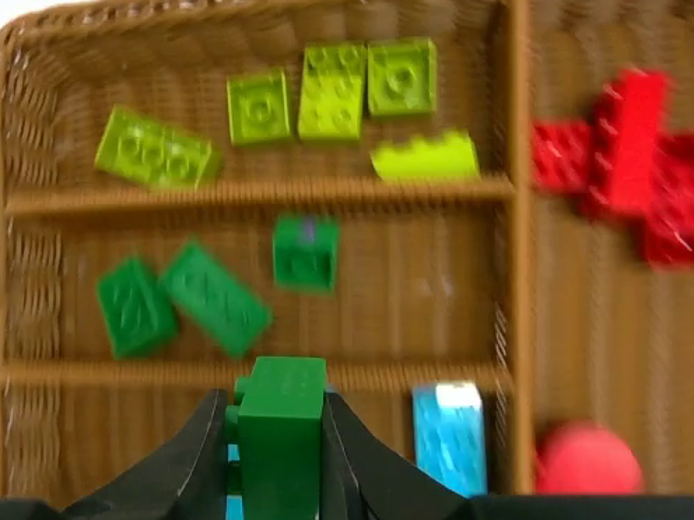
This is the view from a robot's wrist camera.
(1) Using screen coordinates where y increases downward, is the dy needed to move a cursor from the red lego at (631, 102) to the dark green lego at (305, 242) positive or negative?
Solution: positive
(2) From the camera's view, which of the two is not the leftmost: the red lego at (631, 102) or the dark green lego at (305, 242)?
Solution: the red lego
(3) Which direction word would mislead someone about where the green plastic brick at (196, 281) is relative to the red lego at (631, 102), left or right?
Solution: right
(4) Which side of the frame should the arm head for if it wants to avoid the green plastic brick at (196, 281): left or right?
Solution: right
